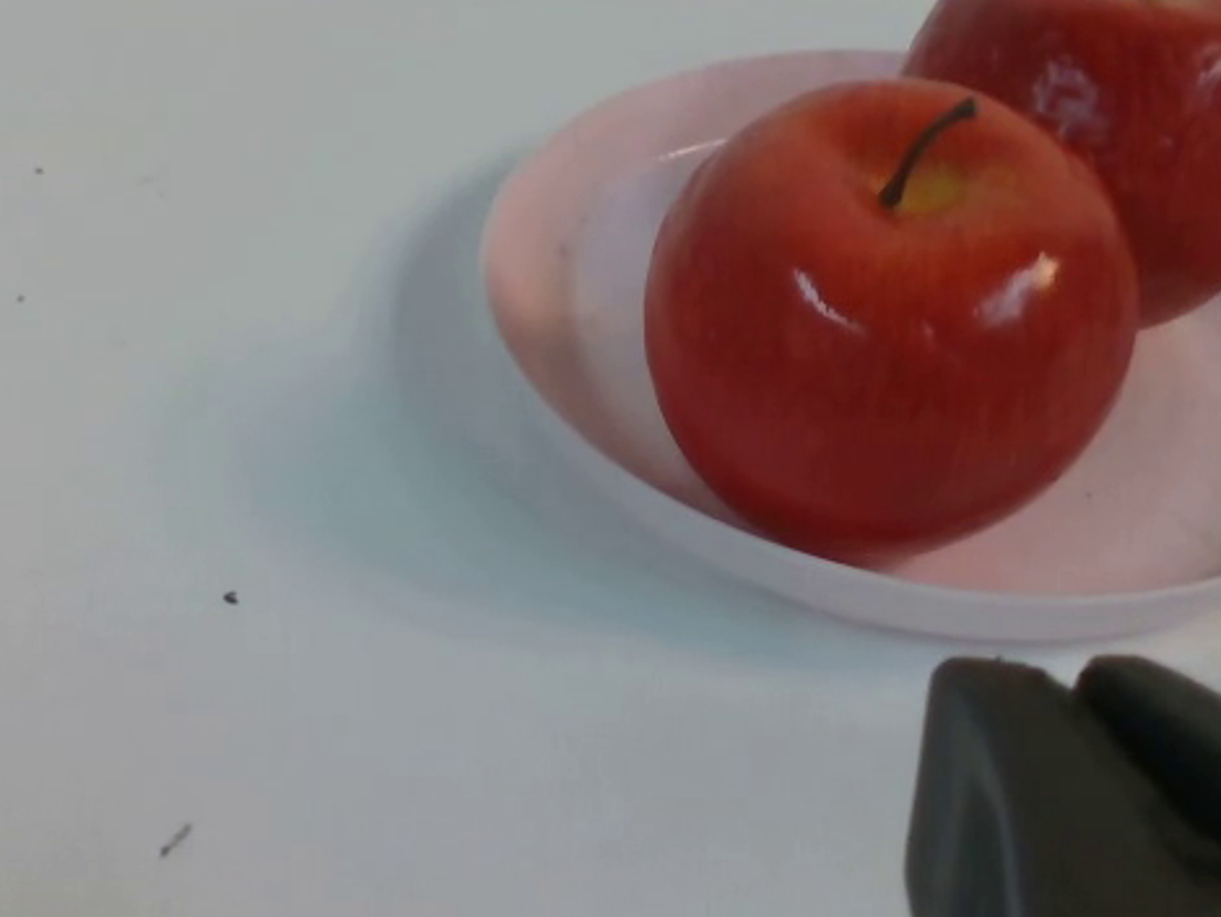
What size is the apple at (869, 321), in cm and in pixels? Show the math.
Physical size ≈ 7.7 cm
Edges: (666, 423), (1108, 202)
Apparent size = √((1108 − 666)² + (423 − 202)²) = 494 px
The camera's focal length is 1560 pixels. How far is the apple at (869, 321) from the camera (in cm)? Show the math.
Depth = focal length × physical size / apparent size = 1560 × 7.7 / 494 = 24.3 cm
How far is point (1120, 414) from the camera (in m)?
0.313
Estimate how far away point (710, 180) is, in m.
0.262
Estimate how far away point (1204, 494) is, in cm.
29.7
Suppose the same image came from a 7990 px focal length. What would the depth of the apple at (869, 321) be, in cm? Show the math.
Depth = focal length × physical size / apparent size = 7990 × 7.7 / 494 = 124.5 cm
